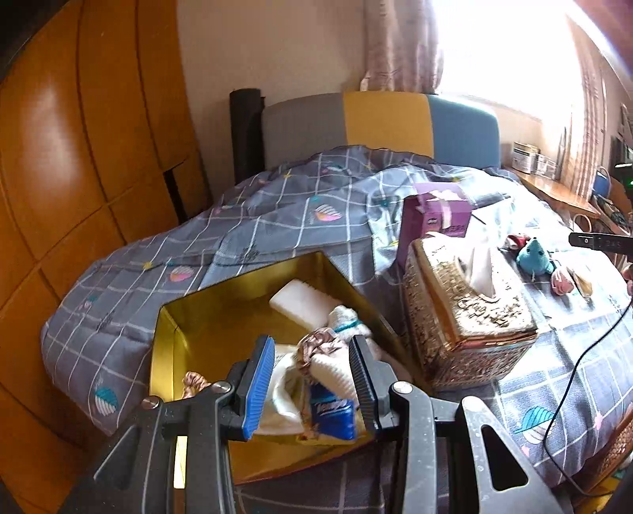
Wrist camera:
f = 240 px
Question: What depth does the camera see the spot at <469, 288> at? (Unit: meters) Leave out the unit.
Answer: 0.206

Question: What depth does the camera see the spot at <167, 224> at? (Unit: meters) Leave out the unit.
Answer: 1.060

Question: What depth does the camera see the spot at <228, 241> at? (Unit: meters) Leave out the unit.
Answer: 0.525

Question: What depth does the camera see the spot at <463, 267> at? (Unit: meters) Leave out the unit.
Answer: 0.229

Question: What depth does the camera see the spot at <430, 222> at? (Unit: meters) Leave out the unit.
Answer: 0.317

Question: What depth does the camera see the spot at <482, 194> at? (Unit: meters) Leave out the unit.
Answer: 0.600

